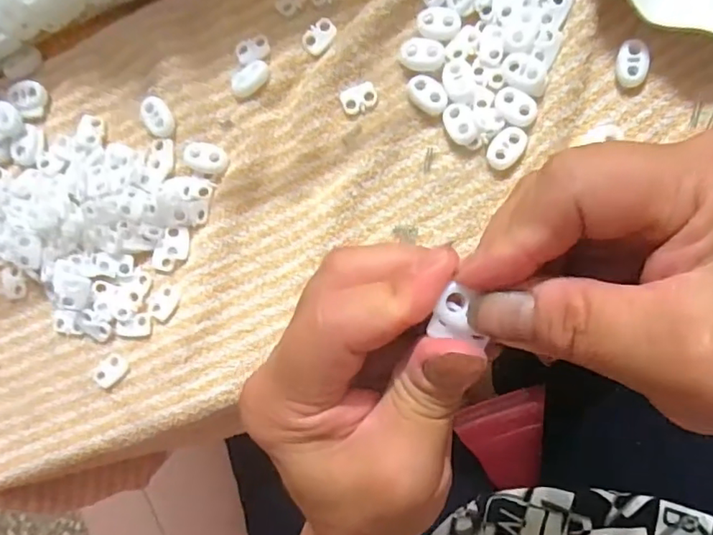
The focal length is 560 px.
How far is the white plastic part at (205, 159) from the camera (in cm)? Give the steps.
Edges: (181, 159), (228, 159)
True size ≈ 2.5 cm
Size in the image = 228 - 181 = 47 px
Depth = focal length * true size / size in the image = 560 * 2.5 / 47 = 29.8 cm
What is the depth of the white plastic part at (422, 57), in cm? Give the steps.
Edges: (399, 54), (445, 54)
True size ≈ 2.4 cm
Size in the image = 445 - 399 = 46 px
Depth = focal length * true size / size in the image = 560 * 2.4 / 46 = 29.2 cm
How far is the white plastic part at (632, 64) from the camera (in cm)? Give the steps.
Edges: (632, 39), (632, 90)
True size ≈ 2.5 cm
Size in the image = 90 - 39 = 51 px
Depth = focal length * true size / size in the image = 560 * 2.5 / 51 = 27.5 cm
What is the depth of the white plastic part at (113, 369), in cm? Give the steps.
Edges: (124, 357), (96, 385)
True size ≈ 2.1 cm
Size in the image = sqrt((124 - 96)^2 + (385 - 357)^2) = 40 px
Depth = focal length * true size / size in the image = 560 * 2.1 / 40 = 29.4 cm
